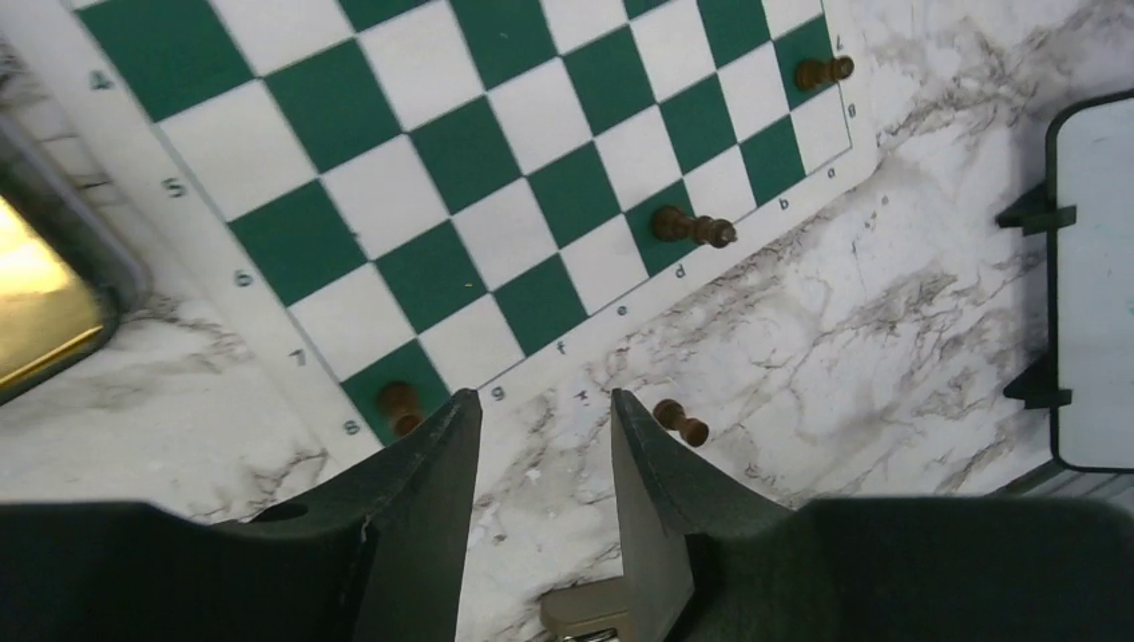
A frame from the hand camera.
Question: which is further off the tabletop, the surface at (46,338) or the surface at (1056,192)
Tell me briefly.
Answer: It's the surface at (46,338).

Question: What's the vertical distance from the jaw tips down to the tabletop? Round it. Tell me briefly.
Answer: The drop is 0.12m.

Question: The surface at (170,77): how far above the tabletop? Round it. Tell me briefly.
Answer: Its height is 0.00m.

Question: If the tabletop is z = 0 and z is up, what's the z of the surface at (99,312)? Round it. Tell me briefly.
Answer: Its height is 0.05m.

